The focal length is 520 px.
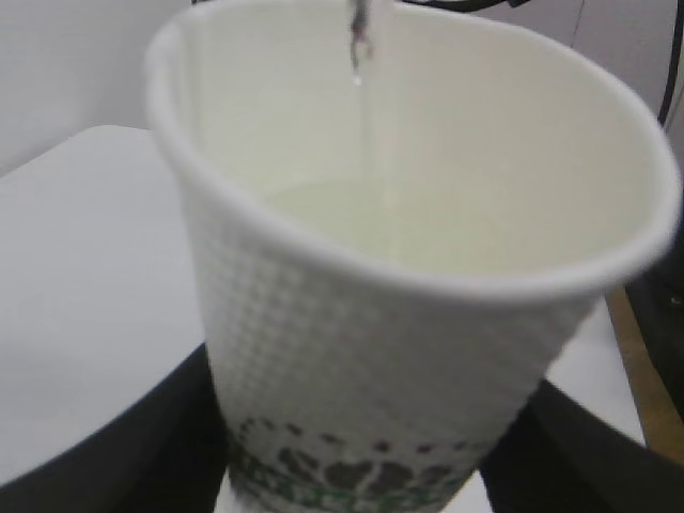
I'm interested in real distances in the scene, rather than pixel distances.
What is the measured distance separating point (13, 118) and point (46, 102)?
41mm

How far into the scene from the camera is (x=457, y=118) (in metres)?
0.115

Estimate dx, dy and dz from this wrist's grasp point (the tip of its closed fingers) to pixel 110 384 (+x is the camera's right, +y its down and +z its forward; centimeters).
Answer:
(-14.3, 5.7, 20.2)

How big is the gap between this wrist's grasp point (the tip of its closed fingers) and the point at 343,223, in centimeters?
3.6

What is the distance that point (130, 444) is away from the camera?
77mm

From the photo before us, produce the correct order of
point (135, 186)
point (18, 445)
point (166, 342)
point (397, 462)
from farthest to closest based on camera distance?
point (135, 186), point (166, 342), point (18, 445), point (397, 462)

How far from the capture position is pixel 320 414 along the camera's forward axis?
70 millimetres

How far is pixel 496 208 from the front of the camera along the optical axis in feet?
0.365

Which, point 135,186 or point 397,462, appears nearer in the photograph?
point 397,462

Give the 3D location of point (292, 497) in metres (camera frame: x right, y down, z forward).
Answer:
(-0.008, 0.043, 0.088)

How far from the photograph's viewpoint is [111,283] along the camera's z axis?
40.1 centimetres

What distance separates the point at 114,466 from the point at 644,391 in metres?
0.352

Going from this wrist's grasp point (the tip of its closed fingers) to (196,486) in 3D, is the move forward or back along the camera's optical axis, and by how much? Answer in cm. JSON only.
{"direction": "back", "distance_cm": 2.6}

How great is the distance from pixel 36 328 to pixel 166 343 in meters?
0.091

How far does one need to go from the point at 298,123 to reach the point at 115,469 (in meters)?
0.075

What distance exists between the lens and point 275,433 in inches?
3.09

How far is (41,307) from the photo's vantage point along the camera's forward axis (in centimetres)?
37.7

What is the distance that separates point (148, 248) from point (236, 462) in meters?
0.372

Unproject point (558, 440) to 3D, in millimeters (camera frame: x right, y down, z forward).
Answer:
(32, 30, 78)

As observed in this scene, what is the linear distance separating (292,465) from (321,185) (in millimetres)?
65

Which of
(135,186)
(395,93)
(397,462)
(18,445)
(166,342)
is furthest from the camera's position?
(135,186)

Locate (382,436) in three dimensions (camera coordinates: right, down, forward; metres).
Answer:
(0.005, 0.026, 0.070)

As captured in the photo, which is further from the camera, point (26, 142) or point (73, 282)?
point (26, 142)

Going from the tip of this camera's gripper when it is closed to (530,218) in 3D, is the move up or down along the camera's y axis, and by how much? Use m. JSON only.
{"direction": "up", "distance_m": 0.036}

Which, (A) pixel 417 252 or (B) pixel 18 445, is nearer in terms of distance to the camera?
(A) pixel 417 252

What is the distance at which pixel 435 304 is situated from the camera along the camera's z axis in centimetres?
5.4

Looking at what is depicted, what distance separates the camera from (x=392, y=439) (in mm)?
71
